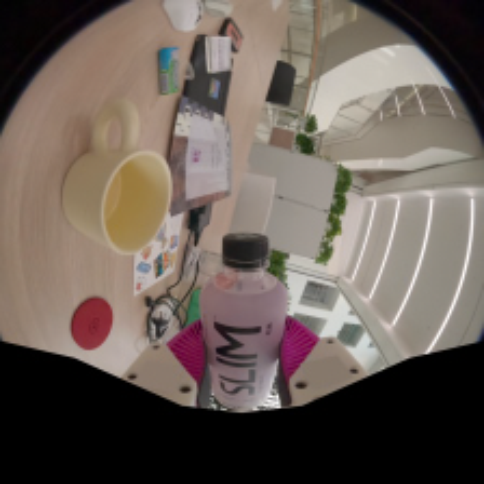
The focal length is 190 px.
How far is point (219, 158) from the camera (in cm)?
43.3
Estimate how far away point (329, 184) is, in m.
2.597
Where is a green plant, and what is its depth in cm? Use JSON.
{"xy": [338, 210], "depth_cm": 272.5}
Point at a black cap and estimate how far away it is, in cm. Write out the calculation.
Location: (247, 251)
Edges: (223, 251), (266, 251)
Apparent span = 266 − 223 = 43 px
Physical span ≈ 2.2 cm
Depth = focal length × physical span ÷ apparent span = 190 × 2.2 ÷ 43 = 9.7 cm
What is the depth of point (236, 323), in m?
0.090
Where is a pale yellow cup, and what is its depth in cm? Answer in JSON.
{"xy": [128, 199], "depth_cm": 17.7}
